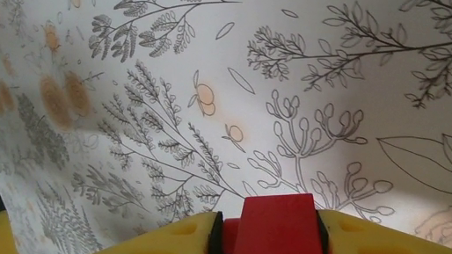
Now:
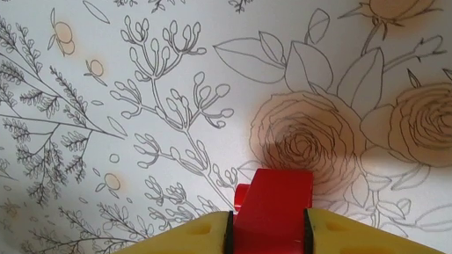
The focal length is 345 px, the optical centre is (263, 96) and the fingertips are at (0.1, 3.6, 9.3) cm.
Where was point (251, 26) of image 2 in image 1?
[432, 126]
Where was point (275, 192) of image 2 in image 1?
out of view
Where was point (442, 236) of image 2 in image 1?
out of view
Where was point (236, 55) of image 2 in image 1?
[406, 154]
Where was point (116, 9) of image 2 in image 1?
[263, 81]
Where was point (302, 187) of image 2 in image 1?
out of view
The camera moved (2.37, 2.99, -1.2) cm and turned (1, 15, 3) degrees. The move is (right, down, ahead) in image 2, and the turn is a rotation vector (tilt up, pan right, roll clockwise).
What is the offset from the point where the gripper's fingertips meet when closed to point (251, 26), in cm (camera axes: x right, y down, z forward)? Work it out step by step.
Same point in image 1: (432, 126)
Lens distortion: small
With the camera's turn undone = (432, 126) rotated by (-1, -15, -3) degrees = (332, 123)
Disparity in y = 123 − 26 = 97 px
Pixels from centre = 123 − 96 = 27 px
Depth = (focal length × move down − pixels from centre × move ahead) / disparity = (345 × 2.99 − 27 × (-1.2)) / 97 = (1031.55 − (-32.4)) / 97 = 1063.95 / 97 = 11.0 cm
Right of the camera = (x − centre x) × depth / focal length = (251 − 263) × 11.0 / 345 = -0.4 cm
Down from the camera = (y − centre y) × depth / focal length = (26 − 96) × 11.0 / 345 = -2.2 cm
Offset = (right, down, depth) − fingertips = (-0.4, -2.2, 11.0) − (0.1, 3.6, 9.3) = (-0.5, -5.8, 1.7) cm
Between the fingers? no
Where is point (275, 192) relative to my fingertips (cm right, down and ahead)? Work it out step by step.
Same point in image 1: out of view, so can't triangulate
Depth by eye ≈ 10.5 cm
Right of the camera = (x − centre x) × depth / focal length = (275 − 263) × 10.5 / 345 = 0.4 cm
Down from the camera = (y − centre y) × depth / focal length = (192 − 96) × 10.5 / 345 = 2.9 cm
Offset = (right, down, depth) − fingertips = (0.4, 2.9, 10.5) − (0.1, 3.6, 9.3) = (0.3, -0.7, 1.2) cm
Between the fingers? maybe
